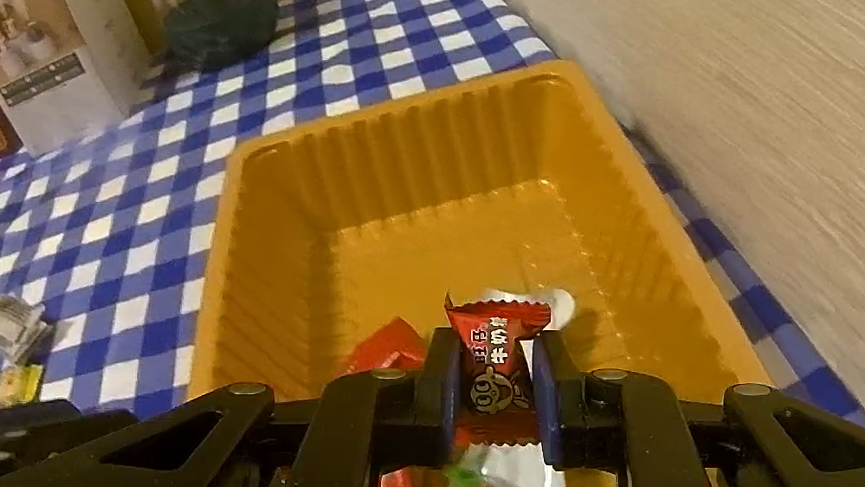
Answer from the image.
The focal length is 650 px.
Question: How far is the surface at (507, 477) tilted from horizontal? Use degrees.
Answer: 9°.

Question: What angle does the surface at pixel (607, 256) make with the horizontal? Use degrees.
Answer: 73°.

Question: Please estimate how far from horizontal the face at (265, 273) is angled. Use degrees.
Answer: 73°.

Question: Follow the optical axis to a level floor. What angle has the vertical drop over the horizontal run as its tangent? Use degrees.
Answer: 43°.

